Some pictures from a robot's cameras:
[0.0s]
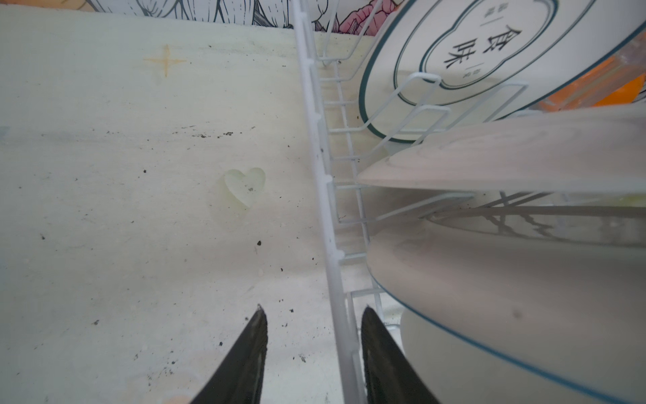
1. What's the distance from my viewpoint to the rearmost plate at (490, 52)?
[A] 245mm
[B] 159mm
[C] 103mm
B
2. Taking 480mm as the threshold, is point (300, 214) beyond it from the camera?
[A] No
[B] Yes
A
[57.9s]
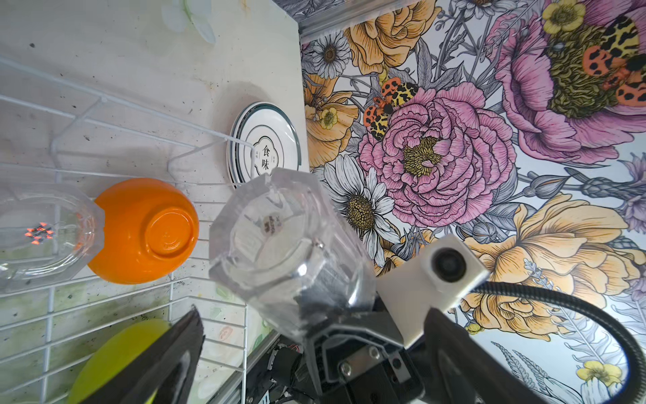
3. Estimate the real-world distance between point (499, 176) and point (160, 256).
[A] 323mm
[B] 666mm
B
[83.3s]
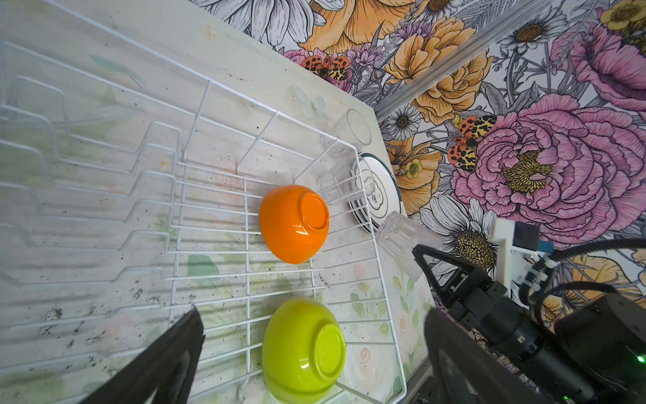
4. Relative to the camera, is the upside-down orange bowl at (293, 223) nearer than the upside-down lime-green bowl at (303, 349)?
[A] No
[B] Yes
A
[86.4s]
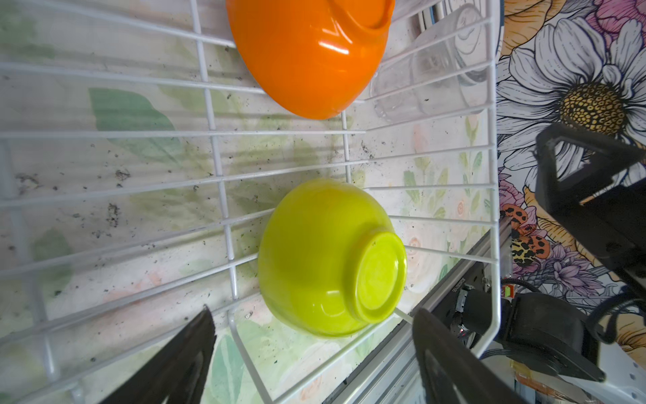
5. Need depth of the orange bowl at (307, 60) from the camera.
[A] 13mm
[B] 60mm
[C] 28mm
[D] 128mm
D
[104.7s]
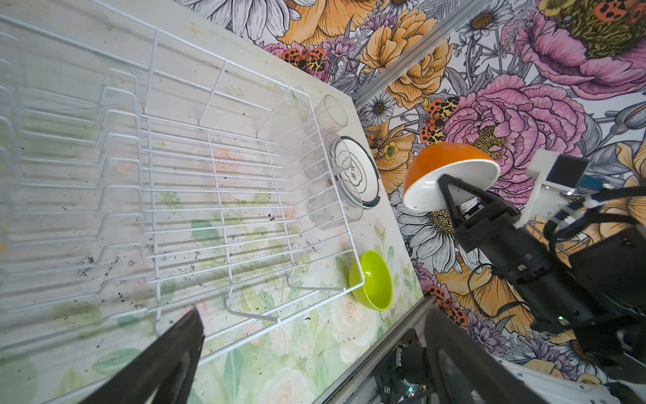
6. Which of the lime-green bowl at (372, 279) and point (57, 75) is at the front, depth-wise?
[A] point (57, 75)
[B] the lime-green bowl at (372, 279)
A
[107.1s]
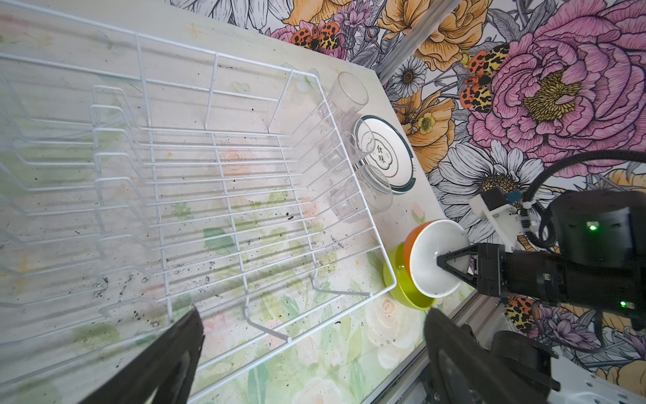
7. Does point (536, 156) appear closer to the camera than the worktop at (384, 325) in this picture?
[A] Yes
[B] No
B
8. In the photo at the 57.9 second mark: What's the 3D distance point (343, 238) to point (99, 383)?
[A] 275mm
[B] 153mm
A
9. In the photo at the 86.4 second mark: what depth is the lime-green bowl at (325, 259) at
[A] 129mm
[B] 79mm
A
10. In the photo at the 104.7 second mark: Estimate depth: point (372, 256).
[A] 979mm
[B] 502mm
B
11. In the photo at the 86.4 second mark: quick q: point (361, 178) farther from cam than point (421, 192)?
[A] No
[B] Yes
A
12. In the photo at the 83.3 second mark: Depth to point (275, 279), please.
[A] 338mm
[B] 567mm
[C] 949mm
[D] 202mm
A
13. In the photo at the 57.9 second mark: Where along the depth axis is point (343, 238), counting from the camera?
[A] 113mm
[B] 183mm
A
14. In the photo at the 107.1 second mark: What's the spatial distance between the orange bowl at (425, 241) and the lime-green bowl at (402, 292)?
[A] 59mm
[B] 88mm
B
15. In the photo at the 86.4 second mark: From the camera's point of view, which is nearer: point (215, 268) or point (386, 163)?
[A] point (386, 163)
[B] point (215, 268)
B
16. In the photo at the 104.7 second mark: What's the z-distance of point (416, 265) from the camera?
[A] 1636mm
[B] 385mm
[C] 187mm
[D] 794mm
D
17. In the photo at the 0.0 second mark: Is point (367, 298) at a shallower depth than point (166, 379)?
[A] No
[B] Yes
A
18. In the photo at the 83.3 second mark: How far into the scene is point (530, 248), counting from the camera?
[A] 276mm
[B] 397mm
A
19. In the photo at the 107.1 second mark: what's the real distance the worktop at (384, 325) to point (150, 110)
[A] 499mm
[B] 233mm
A
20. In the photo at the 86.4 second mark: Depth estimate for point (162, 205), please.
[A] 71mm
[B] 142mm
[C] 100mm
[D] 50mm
B
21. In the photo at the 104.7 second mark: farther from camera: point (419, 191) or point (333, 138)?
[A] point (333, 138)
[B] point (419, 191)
A
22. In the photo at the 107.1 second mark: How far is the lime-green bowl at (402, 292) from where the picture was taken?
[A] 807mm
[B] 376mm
B
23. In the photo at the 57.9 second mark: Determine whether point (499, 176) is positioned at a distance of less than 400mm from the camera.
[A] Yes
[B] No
B
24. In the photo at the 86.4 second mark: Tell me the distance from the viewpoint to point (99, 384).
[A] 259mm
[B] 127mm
B
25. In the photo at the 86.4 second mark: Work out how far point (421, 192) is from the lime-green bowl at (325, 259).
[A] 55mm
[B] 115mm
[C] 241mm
C
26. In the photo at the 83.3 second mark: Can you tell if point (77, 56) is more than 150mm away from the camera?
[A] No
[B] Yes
B
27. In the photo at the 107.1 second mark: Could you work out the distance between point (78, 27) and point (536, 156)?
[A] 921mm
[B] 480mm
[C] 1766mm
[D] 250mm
A
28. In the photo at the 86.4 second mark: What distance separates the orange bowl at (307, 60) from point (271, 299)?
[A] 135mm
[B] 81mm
A
